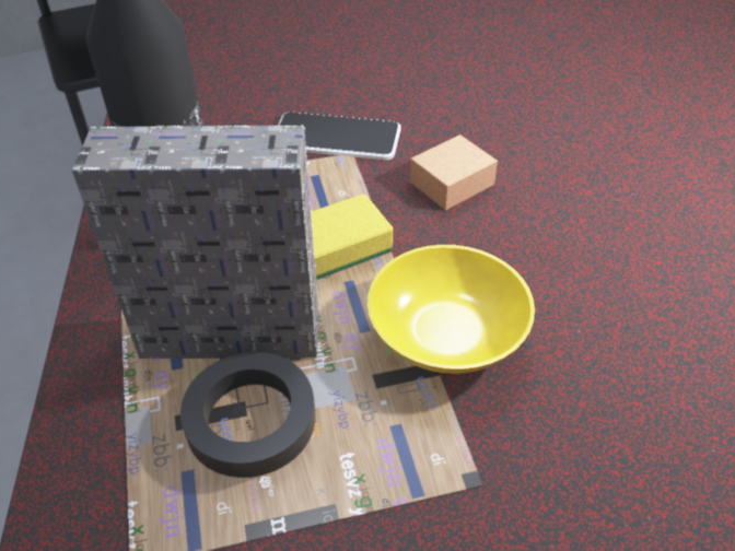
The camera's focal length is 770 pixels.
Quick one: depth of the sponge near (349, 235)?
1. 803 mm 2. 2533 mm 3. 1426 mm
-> 1. 803 mm
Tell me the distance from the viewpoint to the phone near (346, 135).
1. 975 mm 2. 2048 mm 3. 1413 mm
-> 1. 975 mm
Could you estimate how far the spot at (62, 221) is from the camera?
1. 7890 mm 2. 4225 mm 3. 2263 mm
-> 3. 2263 mm
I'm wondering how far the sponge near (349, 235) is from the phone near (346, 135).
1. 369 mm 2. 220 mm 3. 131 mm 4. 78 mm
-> 2. 220 mm
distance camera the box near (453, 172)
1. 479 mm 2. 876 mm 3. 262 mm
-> 2. 876 mm
